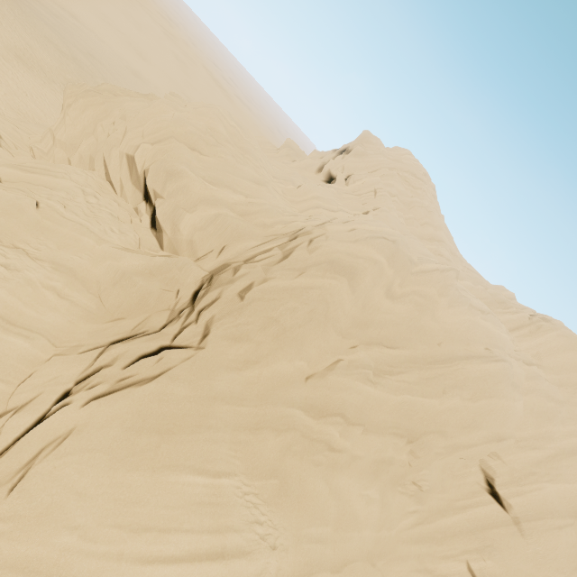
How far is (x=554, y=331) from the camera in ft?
51.6

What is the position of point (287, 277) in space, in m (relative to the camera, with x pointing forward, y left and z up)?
(9.36, 0.04, 0.37)

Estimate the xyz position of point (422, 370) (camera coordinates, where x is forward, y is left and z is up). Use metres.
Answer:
(11.73, -5.44, -3.35)

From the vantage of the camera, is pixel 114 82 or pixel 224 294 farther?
pixel 114 82

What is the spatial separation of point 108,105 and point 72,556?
20.0 meters

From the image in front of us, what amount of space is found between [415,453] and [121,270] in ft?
45.9

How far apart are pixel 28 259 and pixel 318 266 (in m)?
10.7

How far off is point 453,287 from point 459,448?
6678 mm

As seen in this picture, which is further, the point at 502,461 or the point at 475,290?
the point at 475,290

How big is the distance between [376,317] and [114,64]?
85588mm

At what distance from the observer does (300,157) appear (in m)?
28.5

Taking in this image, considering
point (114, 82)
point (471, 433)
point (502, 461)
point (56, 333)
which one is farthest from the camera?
point (114, 82)

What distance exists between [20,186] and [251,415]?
44.1ft

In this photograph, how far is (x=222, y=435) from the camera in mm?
8133

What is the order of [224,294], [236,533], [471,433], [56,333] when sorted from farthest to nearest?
[471,433]
[56,333]
[224,294]
[236,533]

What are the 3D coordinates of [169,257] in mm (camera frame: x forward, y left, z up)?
(11906, 4893, 1284)

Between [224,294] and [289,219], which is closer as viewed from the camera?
[224,294]

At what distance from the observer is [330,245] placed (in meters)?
9.81

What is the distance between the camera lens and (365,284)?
33.7ft

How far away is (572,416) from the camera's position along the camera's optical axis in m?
13.8

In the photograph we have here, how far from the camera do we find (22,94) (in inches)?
1303

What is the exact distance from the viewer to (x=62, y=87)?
1551 inches

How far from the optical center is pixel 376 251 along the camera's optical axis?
10219 mm
